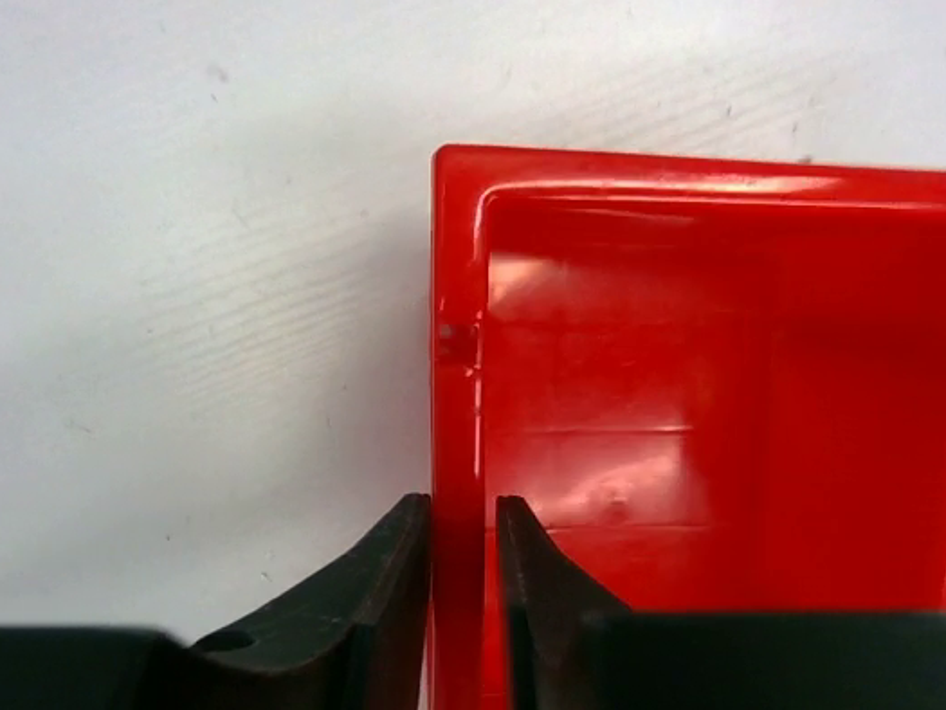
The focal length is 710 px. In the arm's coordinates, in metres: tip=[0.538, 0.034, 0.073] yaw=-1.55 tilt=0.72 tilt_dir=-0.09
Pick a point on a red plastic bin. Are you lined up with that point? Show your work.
Red plastic bin: pixel (730, 370)
Where the gripper would land if lowered vertically: (457, 546)
Gap right in the image: about 0.083 m
Gap up in the image: about 0.034 m
Image right, in the arm's axes = (cos(yaw), sin(yaw)) = (cos(-1.55), sin(-1.55)) = (0.021, -1.000)
Image up, in the arm's axes = (-sin(yaw), cos(yaw)) = (1.000, 0.021)
Move = gap right * image right + gap up * image up = 0.083 * (0.021, -1.000) + 0.034 * (1.000, 0.021) = (0.036, -0.082) m
Goal = tip + move = (0.538, 0.034) + (0.036, -0.082) = (0.574, -0.048) m
Length of the move = sqrt(0.036^2 + (-0.082)^2) = 0.090 m
Lined up (within 0.02 m)? 0.090 >= 0.02, so no
